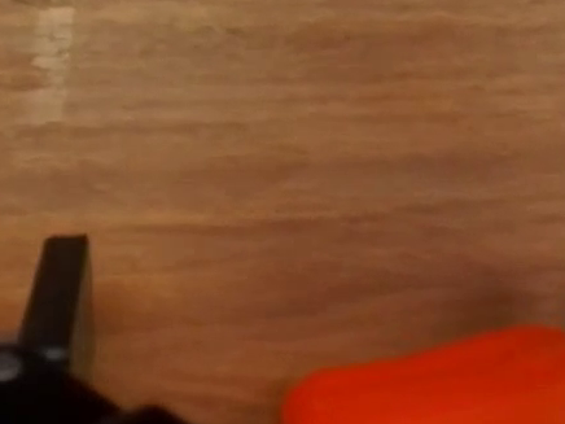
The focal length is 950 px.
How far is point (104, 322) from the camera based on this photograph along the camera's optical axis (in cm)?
18.3

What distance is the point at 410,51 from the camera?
191mm

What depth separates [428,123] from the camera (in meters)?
0.191

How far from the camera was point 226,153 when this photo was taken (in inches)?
7.35

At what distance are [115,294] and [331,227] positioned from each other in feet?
0.145

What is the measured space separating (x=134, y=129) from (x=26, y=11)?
0.105ft

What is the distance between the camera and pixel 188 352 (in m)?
0.185

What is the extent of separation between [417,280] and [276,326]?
0.029m

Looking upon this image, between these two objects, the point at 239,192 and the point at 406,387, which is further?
the point at 239,192

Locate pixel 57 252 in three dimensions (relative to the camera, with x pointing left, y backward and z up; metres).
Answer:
(0.035, -0.145, -0.006)

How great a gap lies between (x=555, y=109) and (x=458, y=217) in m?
0.029

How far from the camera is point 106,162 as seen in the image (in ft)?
0.604

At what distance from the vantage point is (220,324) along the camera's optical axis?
18.6cm

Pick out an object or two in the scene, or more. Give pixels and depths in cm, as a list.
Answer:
- pepper [474, 414]: 15.6 cm

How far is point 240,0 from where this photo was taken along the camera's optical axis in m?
0.188

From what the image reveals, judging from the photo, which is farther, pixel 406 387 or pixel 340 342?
pixel 340 342

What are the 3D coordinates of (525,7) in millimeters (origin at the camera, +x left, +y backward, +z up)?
(-48, -194, 41)
